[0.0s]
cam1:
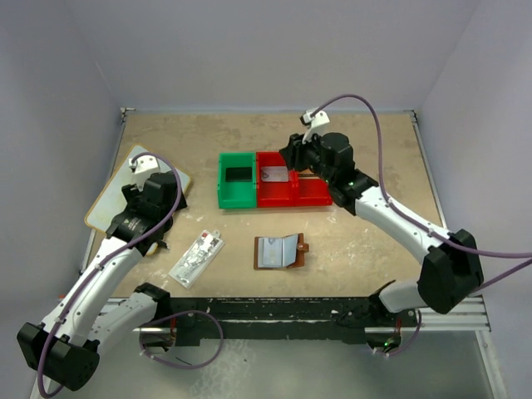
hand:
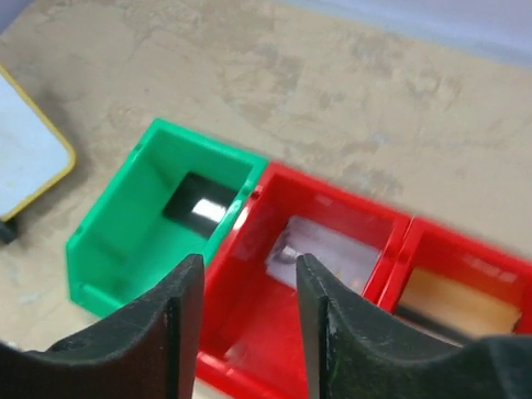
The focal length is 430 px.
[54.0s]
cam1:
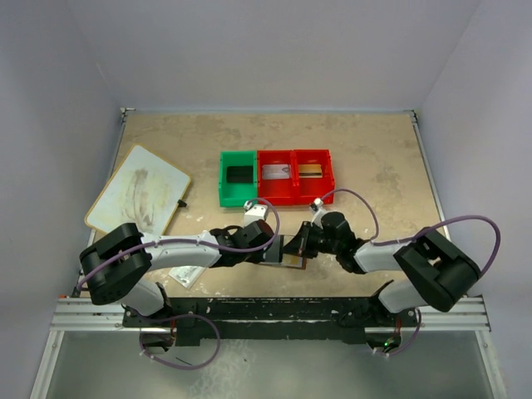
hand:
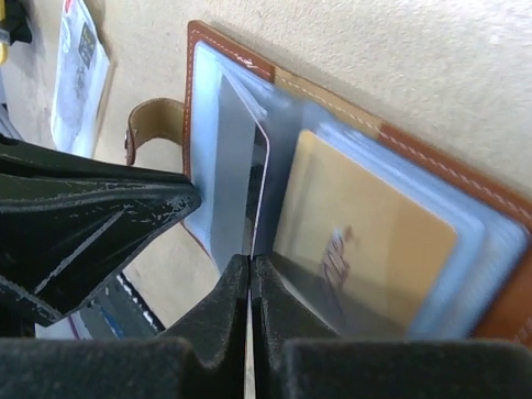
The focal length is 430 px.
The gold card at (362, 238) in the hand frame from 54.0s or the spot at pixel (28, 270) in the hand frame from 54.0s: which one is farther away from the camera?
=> The spot at pixel (28, 270) in the hand frame from 54.0s.
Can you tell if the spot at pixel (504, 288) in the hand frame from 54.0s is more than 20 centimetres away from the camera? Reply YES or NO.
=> NO.
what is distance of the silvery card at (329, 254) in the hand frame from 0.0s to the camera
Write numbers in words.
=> Thirty-nine centimetres.
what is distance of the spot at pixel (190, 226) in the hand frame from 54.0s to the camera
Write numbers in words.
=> Twenty-one centimetres.
